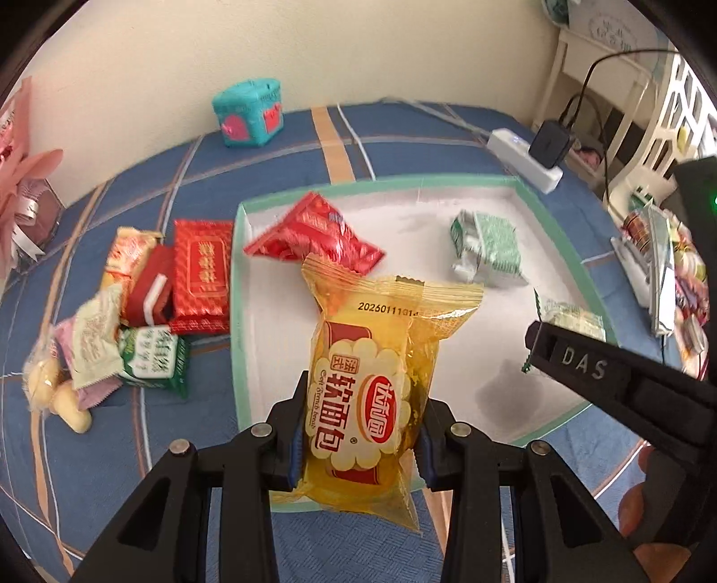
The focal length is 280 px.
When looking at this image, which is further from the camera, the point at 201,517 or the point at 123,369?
the point at 123,369

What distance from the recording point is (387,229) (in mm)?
238

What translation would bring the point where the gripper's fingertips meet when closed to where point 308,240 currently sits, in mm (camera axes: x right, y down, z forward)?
(-30, -78, 38)

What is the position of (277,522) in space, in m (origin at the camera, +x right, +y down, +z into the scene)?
(-0.051, 0.137, 0.132)

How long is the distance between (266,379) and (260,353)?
2.0 cm

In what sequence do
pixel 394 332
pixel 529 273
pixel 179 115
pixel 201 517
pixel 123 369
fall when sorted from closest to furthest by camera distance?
pixel 201 517 → pixel 394 332 → pixel 123 369 → pixel 529 273 → pixel 179 115

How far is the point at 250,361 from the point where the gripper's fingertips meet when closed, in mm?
86

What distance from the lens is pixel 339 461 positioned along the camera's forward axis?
0.07 m

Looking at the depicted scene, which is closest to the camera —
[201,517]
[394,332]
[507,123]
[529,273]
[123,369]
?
[201,517]

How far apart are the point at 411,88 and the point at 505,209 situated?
1.037ft

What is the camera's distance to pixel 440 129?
13.39 inches

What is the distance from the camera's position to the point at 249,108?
257 mm

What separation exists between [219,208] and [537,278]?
326mm

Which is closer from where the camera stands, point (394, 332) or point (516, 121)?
point (394, 332)

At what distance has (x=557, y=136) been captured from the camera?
22.4 centimetres

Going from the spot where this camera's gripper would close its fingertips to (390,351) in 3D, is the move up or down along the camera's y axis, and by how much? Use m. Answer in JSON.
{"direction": "up", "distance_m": 0.022}

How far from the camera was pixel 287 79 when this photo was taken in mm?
319

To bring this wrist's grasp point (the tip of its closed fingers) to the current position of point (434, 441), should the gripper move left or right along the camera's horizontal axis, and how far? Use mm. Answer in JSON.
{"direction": "right", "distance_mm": 24}

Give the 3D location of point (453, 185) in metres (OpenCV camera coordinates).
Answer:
(0.097, -0.123, 0.245)

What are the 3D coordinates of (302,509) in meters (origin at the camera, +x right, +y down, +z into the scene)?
(-0.029, 0.109, 0.118)

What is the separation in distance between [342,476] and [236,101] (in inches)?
15.05

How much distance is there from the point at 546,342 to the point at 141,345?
0.880ft

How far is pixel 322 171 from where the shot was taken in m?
0.28

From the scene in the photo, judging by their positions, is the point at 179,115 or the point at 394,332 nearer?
the point at 394,332

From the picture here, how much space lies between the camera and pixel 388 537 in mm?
129

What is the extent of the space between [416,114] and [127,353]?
0.49 metres

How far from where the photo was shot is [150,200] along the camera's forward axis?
26.7 centimetres
